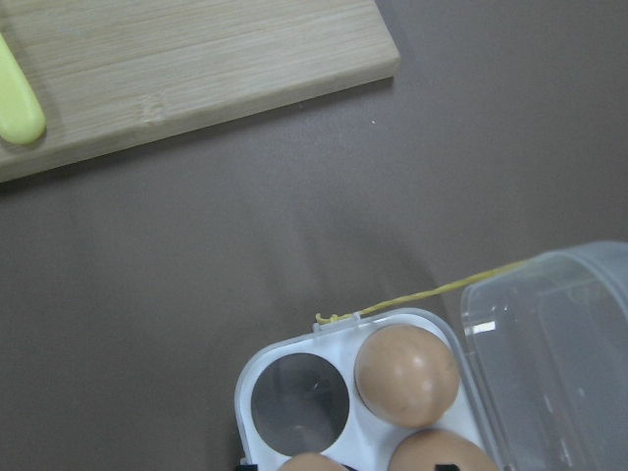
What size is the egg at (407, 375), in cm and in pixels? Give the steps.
True size ≈ 4.3 cm
Endpoints: (356, 358), (456, 392)
Size in the image = sqrt((456 - 356)^2 + (392 - 358)^2) = 106 px
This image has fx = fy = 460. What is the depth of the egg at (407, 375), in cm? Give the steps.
Depth = focal length * true size / size in the image = 460 * 4.3 / 106 = 18.7 cm
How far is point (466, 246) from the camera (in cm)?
25.6
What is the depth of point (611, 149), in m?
0.286
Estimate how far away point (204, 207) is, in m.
0.245
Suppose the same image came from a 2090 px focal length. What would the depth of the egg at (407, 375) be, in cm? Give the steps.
Depth = focal length * true size / size in the image = 2090 * 4.3 / 106 = 84.8 cm
